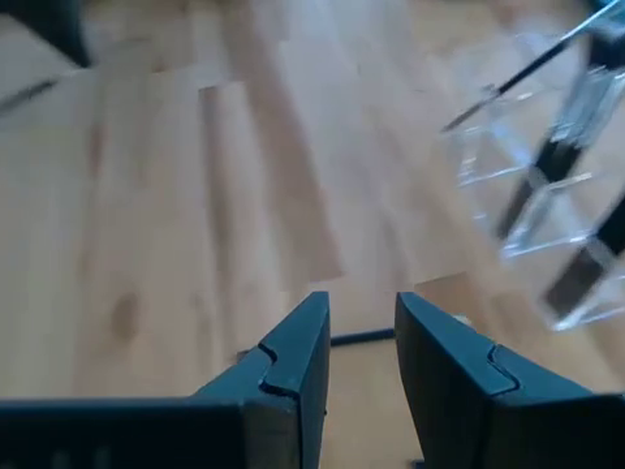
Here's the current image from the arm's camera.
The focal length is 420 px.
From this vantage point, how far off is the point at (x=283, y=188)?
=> 33.5 cm
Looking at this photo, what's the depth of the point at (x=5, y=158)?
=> 38.3 cm
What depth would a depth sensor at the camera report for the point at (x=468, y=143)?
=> 34.2 cm
